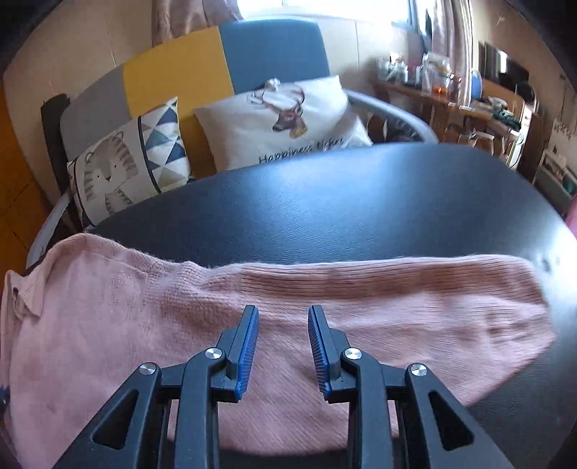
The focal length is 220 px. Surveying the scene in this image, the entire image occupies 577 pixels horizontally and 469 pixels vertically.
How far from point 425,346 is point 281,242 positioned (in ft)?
0.493

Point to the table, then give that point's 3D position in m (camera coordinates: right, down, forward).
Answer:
[361, 202], at (0.085, -0.053, 0.229)

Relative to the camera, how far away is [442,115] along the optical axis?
636mm

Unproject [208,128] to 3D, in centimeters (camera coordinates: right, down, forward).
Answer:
(-23.3, -37.5, 58.1)

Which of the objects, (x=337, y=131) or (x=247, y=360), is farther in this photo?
(x=337, y=131)

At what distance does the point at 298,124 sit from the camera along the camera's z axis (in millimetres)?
571

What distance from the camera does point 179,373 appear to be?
6.9 cm

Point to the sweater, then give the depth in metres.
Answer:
(126, 325), 0.147 metres

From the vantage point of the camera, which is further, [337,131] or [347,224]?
[337,131]

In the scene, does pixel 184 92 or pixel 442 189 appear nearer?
pixel 442 189

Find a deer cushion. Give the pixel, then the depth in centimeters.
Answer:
(285, 115), 56.0 centimeters

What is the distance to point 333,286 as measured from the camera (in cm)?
15.2

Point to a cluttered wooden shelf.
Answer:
(469,94)

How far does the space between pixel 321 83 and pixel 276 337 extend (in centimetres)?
78.6

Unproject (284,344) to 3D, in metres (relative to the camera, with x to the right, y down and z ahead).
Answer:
(0.000, 0.061, 0.134)

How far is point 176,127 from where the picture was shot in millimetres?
579

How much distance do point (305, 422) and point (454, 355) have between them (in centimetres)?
11.0

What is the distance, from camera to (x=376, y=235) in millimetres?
198

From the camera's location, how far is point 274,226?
221mm

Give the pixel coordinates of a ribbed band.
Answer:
[415,289]

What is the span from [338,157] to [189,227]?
0.226m

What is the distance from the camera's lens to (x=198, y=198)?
0.888ft
